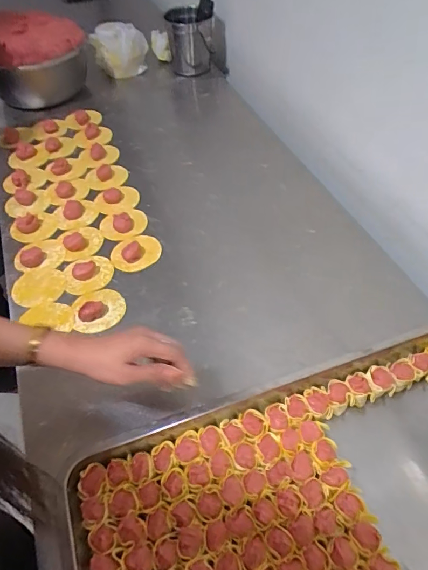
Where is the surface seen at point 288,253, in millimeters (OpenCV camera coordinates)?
(128, -54, 732)

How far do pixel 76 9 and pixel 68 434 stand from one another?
5.245ft

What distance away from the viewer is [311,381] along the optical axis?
540 mm

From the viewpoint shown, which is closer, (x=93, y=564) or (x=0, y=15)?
(x=93, y=564)

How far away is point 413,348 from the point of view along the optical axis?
22.34 inches

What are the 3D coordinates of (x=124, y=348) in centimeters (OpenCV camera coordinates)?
(-9.9, 7.0, 47.1)

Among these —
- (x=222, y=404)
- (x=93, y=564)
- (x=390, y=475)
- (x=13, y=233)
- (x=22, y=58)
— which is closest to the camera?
(x=93, y=564)

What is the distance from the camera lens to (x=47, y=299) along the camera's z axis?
68.2cm

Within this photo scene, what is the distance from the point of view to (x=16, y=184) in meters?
0.866

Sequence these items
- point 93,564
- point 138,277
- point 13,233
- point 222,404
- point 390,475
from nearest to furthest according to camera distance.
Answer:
point 93,564 < point 222,404 < point 390,475 < point 138,277 < point 13,233

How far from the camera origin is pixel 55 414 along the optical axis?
1.832ft

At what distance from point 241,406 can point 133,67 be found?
3.345 feet

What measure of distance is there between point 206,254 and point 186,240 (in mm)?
53

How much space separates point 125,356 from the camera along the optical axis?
18.48 inches

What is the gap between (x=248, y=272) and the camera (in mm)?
708

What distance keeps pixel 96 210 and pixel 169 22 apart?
637 millimetres

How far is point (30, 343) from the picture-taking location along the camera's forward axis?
46.4 cm

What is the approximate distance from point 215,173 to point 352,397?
55.9 cm

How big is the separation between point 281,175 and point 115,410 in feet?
1.851

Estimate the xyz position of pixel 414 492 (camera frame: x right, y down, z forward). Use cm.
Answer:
(26.3, 27.3, 55.9)

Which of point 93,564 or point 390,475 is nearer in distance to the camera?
point 93,564

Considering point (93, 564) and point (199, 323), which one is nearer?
point (93, 564)

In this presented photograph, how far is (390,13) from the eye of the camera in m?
0.803
